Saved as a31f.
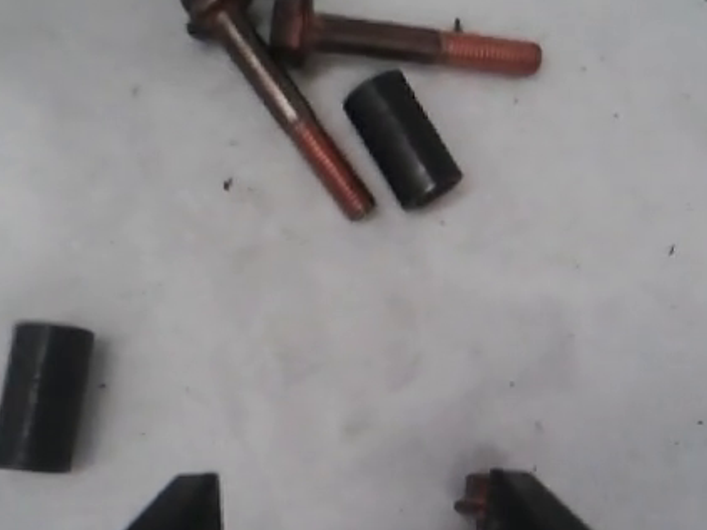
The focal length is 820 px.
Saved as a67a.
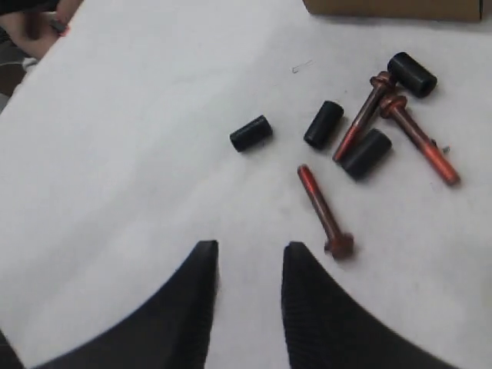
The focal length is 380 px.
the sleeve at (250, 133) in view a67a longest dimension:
4 centimeters
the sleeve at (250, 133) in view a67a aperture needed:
2 centimeters
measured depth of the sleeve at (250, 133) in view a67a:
32 centimeters
